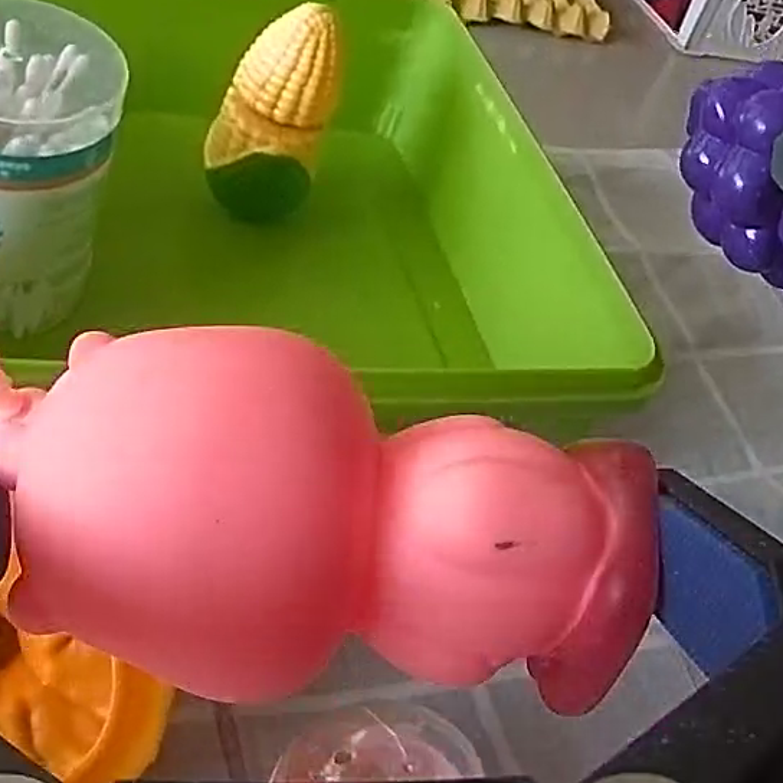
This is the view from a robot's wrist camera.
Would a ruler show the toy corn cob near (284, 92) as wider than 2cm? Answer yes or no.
yes
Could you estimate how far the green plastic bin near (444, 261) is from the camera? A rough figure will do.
16in
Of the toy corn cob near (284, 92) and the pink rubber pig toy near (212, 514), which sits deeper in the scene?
the toy corn cob
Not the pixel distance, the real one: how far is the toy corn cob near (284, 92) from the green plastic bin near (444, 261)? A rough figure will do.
4in
